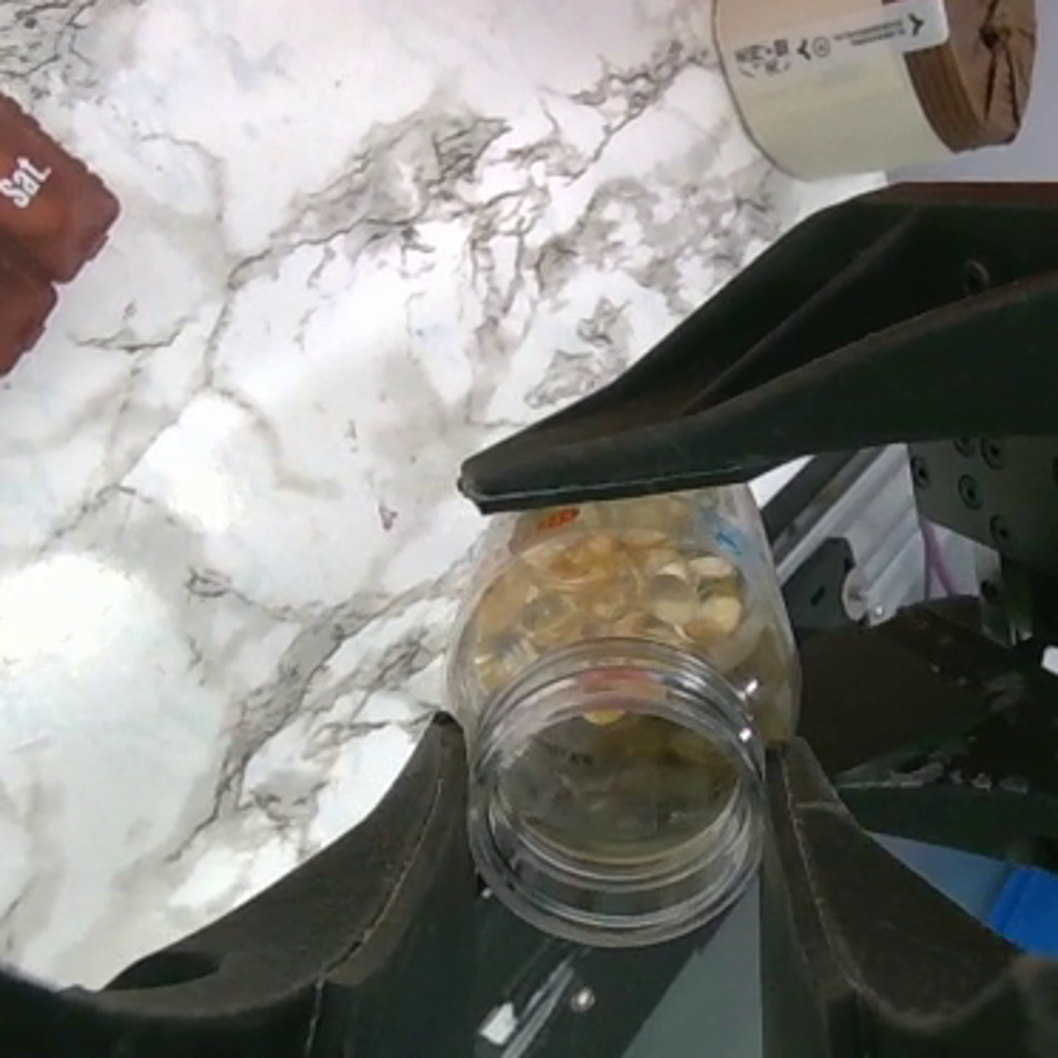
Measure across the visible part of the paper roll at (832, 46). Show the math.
Real span ≈ 14.5 cm
Opposite edges: (720, 46), (1033, 46)
Span in pixels = 1033 - 720 = 313 px
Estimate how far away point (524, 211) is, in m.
0.417
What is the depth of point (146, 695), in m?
0.311
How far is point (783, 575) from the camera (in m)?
0.585
